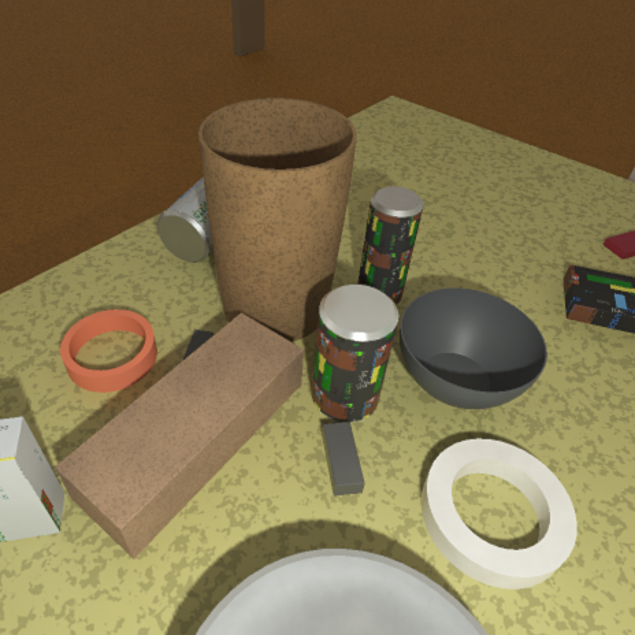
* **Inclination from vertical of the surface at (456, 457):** 90°
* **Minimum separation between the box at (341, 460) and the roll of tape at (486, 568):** 5 cm
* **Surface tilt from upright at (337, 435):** 90°
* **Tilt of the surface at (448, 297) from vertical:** 8°
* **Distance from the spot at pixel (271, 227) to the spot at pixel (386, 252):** 15 cm
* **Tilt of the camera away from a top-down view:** 45°
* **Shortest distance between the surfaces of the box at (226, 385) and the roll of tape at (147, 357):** 5 cm
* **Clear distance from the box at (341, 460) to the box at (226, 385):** 5 cm
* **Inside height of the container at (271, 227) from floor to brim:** 21 cm
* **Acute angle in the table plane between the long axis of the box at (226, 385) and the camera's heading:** 32°
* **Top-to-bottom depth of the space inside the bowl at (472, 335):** 6 cm
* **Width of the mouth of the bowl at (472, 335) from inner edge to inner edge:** 13 cm
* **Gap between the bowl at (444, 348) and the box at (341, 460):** 7 cm
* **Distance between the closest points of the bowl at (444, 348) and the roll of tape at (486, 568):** 3 cm
